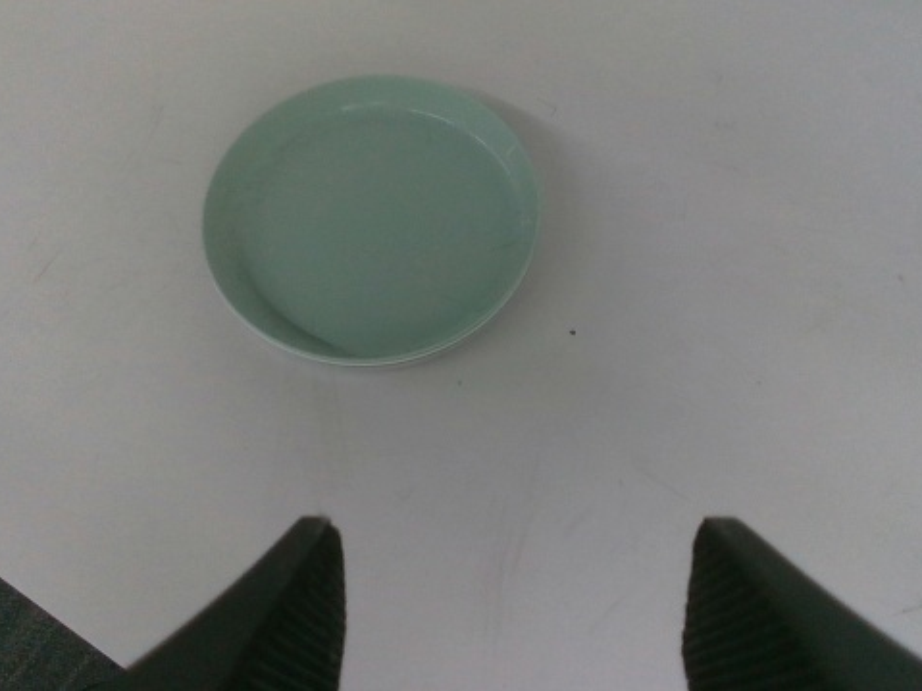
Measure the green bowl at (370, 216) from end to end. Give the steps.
True size ≈ 18.5 cm
Edge pixels: (204, 221), (536, 221)
Apparent size = 536 - 204 = 332 px
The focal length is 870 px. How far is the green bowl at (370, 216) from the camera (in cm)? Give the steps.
Depth = focal length * true size / apparent size = 870 * 18.5 / 332 = 48.5 cm
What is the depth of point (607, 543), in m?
0.434
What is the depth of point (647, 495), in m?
0.444
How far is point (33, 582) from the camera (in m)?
0.431
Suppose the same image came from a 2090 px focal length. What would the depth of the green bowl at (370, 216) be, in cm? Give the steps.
Depth = focal length * true size / apparent size = 2090 * 18.5 / 332 = 116.5 cm
